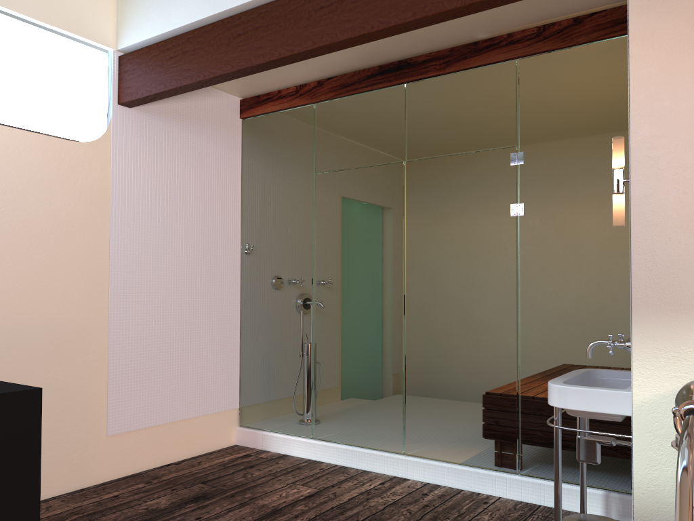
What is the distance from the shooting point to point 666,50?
1.92m

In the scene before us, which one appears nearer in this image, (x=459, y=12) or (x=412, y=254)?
(x=459, y=12)

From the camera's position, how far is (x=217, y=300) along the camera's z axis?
4.17 metres

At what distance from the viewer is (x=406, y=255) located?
11.8 ft

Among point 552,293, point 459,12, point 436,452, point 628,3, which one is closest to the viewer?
point 628,3

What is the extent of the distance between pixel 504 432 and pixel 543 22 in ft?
7.23

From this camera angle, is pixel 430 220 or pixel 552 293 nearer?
pixel 552 293

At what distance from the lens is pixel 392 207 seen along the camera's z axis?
12.0ft

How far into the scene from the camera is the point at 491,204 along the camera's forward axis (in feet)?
10.8

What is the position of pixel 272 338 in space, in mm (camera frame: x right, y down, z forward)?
(-521, 373, 4178)

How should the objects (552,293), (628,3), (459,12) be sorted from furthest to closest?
(552,293)
(459,12)
(628,3)

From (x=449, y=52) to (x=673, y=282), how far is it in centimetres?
214

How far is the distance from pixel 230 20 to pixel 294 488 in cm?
254

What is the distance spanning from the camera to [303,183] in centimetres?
406

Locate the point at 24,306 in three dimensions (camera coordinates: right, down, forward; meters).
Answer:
(-1.65, 0.11, 3.07)

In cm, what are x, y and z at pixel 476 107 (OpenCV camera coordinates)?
(73, -100, 339)

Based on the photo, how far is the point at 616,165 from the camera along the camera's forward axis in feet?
7.30

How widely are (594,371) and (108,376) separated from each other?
8.57 feet

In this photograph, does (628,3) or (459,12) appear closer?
(628,3)

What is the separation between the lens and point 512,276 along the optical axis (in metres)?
3.23

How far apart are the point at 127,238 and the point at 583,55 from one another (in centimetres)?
273

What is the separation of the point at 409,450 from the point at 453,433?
321mm

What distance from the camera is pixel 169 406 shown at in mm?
3843
